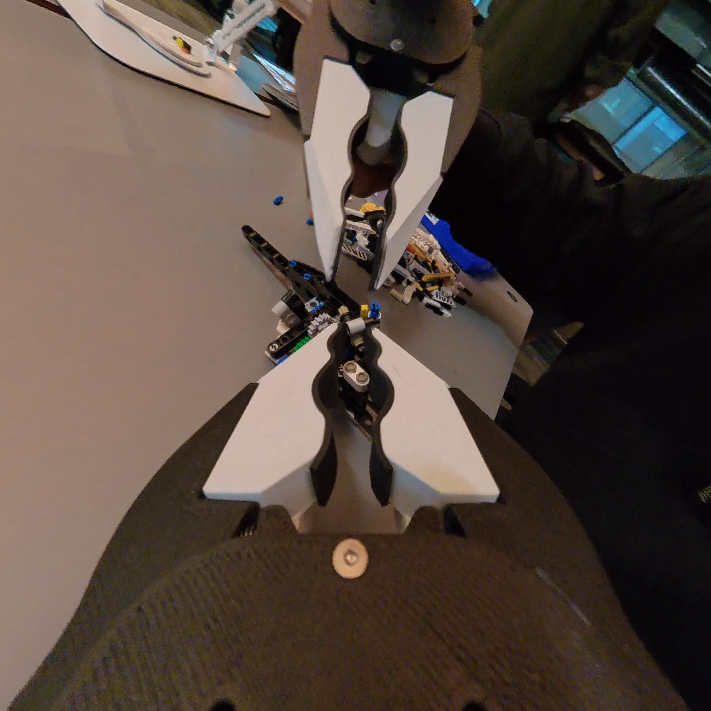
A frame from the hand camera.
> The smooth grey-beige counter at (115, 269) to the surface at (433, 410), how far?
About 19.3 cm, straight-line.
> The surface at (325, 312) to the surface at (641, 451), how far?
About 24.5 cm, straight-line.
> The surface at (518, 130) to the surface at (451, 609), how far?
About 35.3 cm, straight-line.
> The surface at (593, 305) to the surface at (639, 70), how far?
About 666.5 cm, straight-line.
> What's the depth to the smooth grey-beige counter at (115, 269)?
It's 17.1 cm away.
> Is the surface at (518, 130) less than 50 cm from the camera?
yes
